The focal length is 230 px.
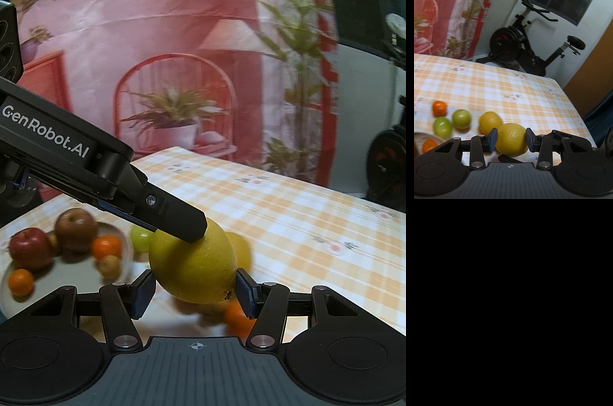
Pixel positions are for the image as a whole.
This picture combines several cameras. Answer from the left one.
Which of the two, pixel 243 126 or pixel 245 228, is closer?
pixel 245 228

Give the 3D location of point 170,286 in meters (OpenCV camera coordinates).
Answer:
(-0.018, 0.047, 0.125)

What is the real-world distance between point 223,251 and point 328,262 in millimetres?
198

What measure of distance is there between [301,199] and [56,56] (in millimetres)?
776

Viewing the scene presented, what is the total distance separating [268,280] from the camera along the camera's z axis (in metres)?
0.242

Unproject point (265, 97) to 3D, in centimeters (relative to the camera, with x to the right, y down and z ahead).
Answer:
(22.7, -38.4, 76.2)

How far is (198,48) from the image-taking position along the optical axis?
628 mm

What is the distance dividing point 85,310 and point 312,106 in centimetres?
98.2

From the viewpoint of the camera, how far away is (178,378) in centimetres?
4.2

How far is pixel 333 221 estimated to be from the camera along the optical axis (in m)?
0.328

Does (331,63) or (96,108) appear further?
(331,63)

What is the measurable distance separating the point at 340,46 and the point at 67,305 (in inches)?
61.81

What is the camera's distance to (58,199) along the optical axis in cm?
46.5

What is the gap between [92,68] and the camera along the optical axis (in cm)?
57.1

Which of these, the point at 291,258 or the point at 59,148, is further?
the point at 291,258

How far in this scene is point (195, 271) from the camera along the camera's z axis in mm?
118

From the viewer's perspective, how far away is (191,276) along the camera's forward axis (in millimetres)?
119

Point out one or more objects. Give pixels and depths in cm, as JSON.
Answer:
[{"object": "pale shallow plate", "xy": [5, 291], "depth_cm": 20.2}]
